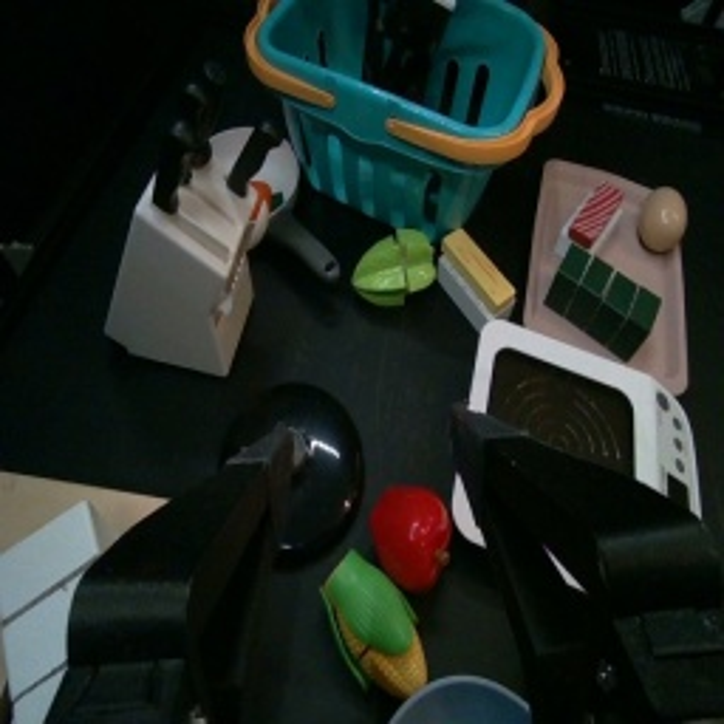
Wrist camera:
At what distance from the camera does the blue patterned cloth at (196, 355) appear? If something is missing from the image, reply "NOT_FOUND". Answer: NOT_FOUND
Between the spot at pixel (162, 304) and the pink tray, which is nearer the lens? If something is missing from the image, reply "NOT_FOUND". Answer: the spot at pixel (162, 304)
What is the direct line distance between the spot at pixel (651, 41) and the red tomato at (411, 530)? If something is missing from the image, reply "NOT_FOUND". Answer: 0.681 m
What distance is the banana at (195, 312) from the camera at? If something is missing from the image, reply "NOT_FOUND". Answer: NOT_FOUND
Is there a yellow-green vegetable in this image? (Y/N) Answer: Y
